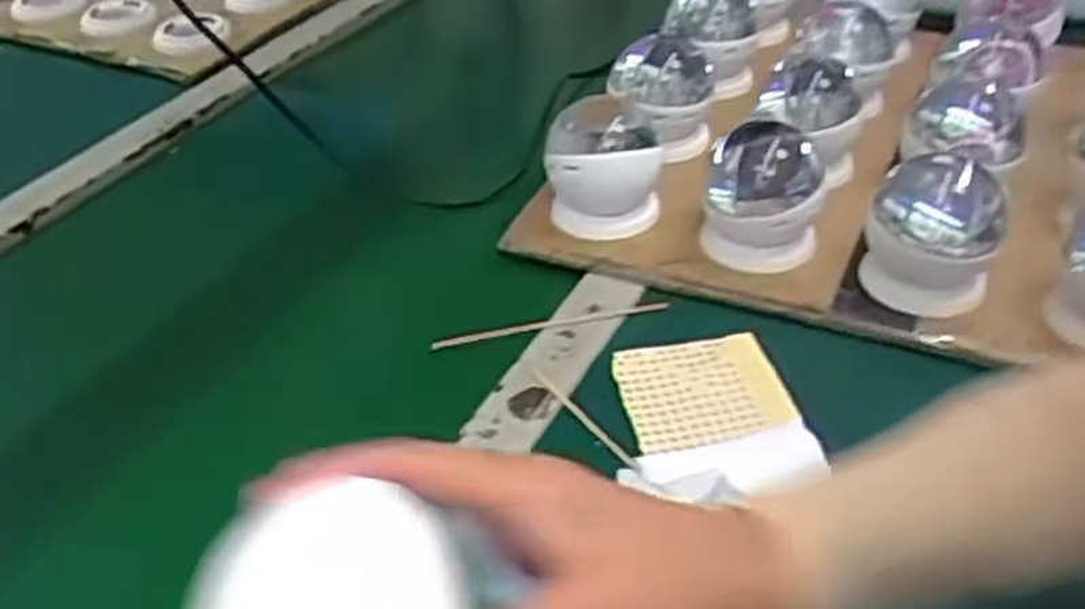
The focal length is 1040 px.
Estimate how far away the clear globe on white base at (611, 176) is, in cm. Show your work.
Edge pixels: (603, 93), (603, 241)
Real span ≈ 9.8 cm
Span in the image = 241 - 93 = 148 px
Depth = focal length × real span / span in the image = 1040 × 9.8 / 148 = 68.9 cm
